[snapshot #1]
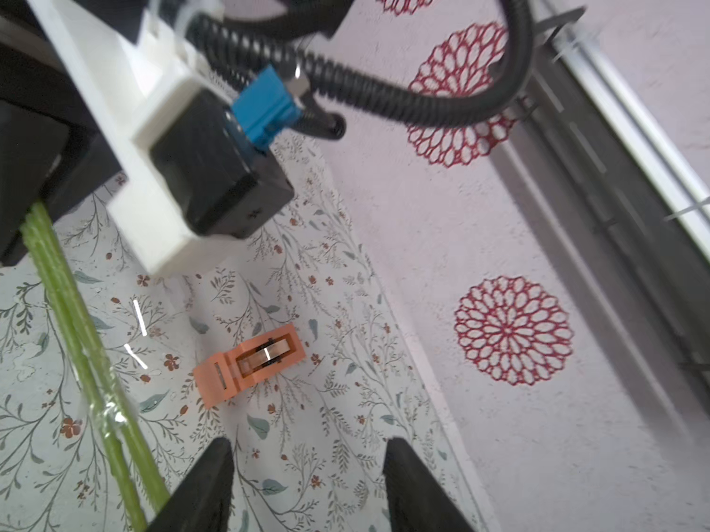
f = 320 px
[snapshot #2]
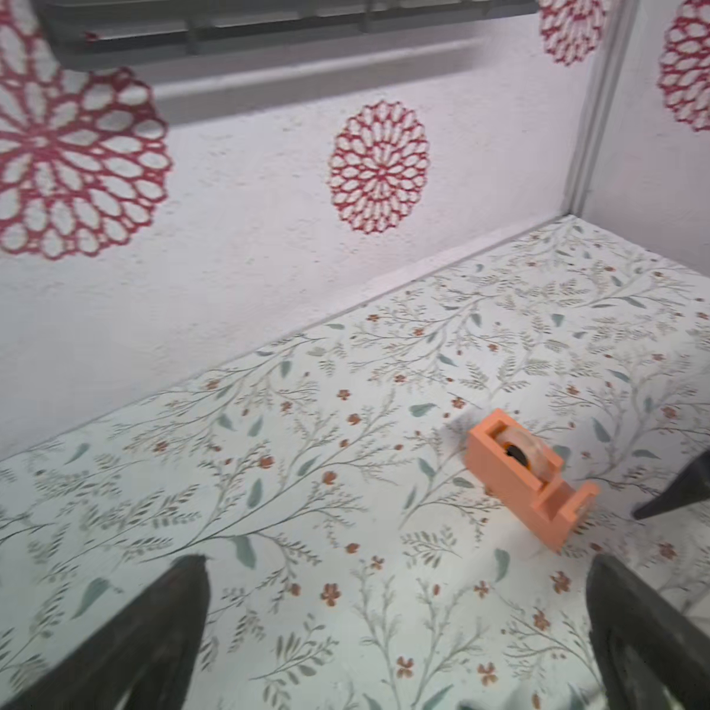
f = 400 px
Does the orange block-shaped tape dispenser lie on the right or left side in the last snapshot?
right
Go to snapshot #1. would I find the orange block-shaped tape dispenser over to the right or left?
left
